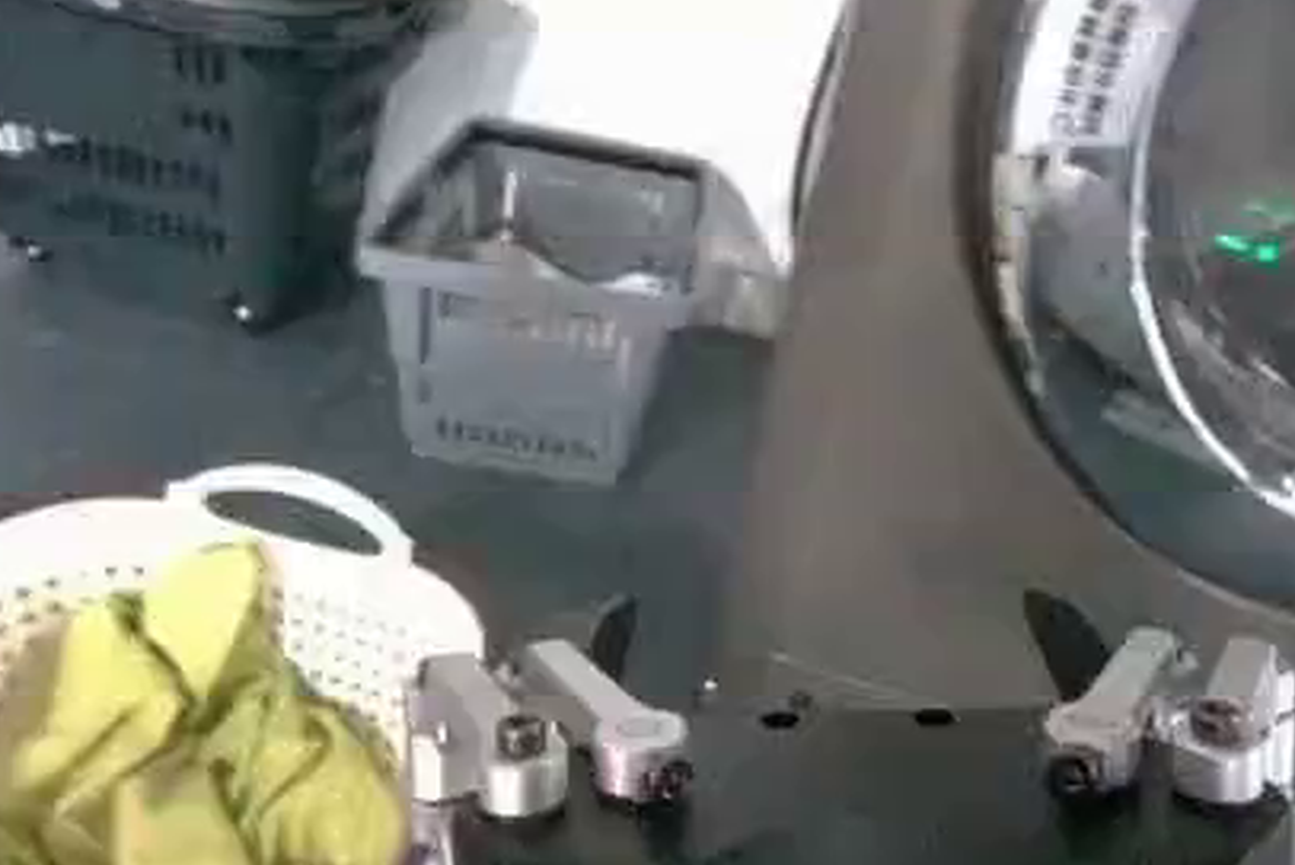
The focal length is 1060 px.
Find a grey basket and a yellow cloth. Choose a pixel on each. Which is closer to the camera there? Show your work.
Grey basket: pixel (499, 349), depth ~ 92.8 cm
Yellow cloth: pixel (189, 809), depth ~ 51.9 cm
Comparison: 51.9 < 92.8
Answer: yellow cloth
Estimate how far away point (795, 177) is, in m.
1.26
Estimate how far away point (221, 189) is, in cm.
103.1
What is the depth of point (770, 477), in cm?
63.5
